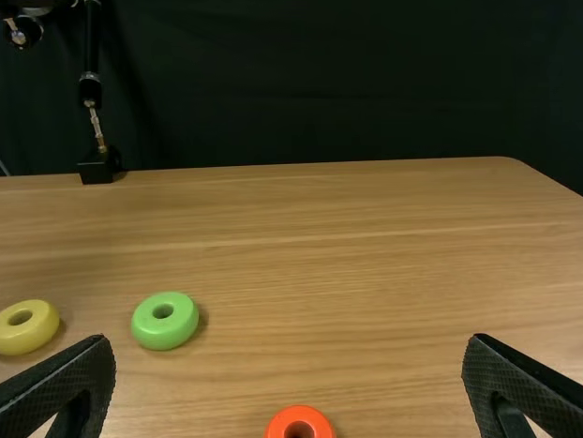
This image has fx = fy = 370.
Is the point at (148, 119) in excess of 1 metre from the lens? No
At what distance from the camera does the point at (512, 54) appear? 0.636 metres
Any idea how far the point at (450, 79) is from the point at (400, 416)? 0.601 metres
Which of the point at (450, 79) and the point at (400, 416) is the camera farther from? The point at (450, 79)
